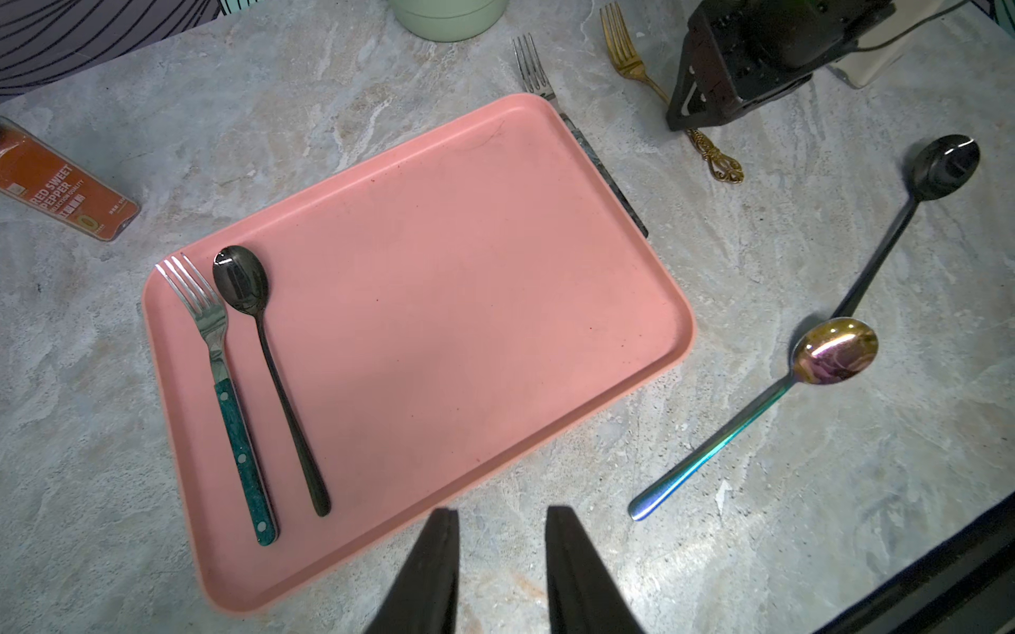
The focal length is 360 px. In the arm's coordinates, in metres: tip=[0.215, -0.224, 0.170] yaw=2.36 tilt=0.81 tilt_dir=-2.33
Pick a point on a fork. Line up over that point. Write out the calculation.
Fork: pixel (202, 302)
Spot straight below the gripper: (511, 478)
Offset right in the picture ≈ -0.251 m
Offset up in the picture ≈ 0.127 m
Picture right, in the arm's axes = (cos(yaw), sin(yaw)) = (cos(2.36), sin(2.36)) = (-0.710, 0.704)
Picture up, in the arm's axes = (-sin(yaw), cos(yaw)) = (-0.704, -0.710)
Move = offset right × picture right + offset up × picture up = -0.251 × (-0.710, 0.704) + 0.127 × (-0.704, -0.710) = (0.089, -0.267) m
Target = tip + move = (0.215, -0.224) + (0.089, -0.267) = (0.304, -0.491) m
Length of the move = √(0.089² + (-0.267)²) = 0.281 m
Lined up before the move (within 0.02 m)? 0.281 ≥ 0.02, so no
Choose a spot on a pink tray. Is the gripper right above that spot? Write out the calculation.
Pink tray: pixel (477, 305)
Spot straight below the gripper: (511, 478)
Offset right in the picture ≈ -0.025 m
Offset up in the picture ≈ 0.120 m
Picture right, in the arm's axes = (cos(yaw), sin(yaw)) = (cos(2.36), sin(2.36)) = (-0.710, 0.704)
Picture up, in the arm's axes = (-sin(yaw), cos(yaw)) = (-0.704, -0.710)
Move = offset right × picture right + offset up × picture up = -0.025 × (-0.710, 0.704) + 0.120 × (-0.704, -0.710) = (-0.067, -0.103) m
Target = tip + move = (0.215, -0.224) + (-0.067, -0.103) = (0.148, -0.327) m
Length of the move = √((-0.067)² + (-0.103)²) = 0.123 m
Lined up (within 0.02 m)? 0.123 ≥ 0.02, so no
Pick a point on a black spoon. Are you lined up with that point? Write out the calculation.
Black spoon: pixel (238, 271)
Spot straight below the gripper: (511, 478)
Offset right in the picture ≈ -0.214 m
Offset up in the picture ≈ 0.144 m
Picture right, in the arm's axes = (cos(yaw), sin(yaw)) = (cos(2.36), sin(2.36)) = (-0.710, 0.704)
Picture up, in the arm's axes = (-sin(yaw), cos(yaw)) = (-0.704, -0.710)
Move = offset right × picture right + offset up × picture up = -0.214 × (-0.710, 0.704) + 0.144 × (-0.704, -0.710) = (0.051, -0.253) m
Target = tip + move = (0.215, -0.224) + (0.051, -0.253) = (0.266, -0.477) m
Length of the move = √(0.051² + (-0.253)²) = 0.258 m
Lined up (within 0.02 m)? 0.258 ≥ 0.02, so no
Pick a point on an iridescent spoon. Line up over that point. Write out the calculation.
Iridescent spoon: pixel (837, 348)
Spot straight below the gripper: (511, 478)
Offset right in the picture ≈ 0.233 m
Offset up in the picture ≈ 0.079 m
Picture right, in the arm's axes = (cos(yaw), sin(yaw)) = (cos(2.36), sin(2.36)) = (-0.710, 0.704)
Picture up, in the arm's axes = (-sin(yaw), cos(yaw)) = (-0.704, -0.710)
Move = offset right × picture right + offset up × picture up = 0.233 × (-0.710, 0.704) + 0.079 × (-0.704, -0.710) = (-0.221, 0.108) m
Target = tip + move = (0.215, -0.224) + (-0.221, 0.108) = (-0.006, -0.116) m
Length of the move = √((-0.221)² + 0.108²) = 0.246 m
Lined up before the move (within 0.02 m)? 0.246 ≥ 0.02, so no
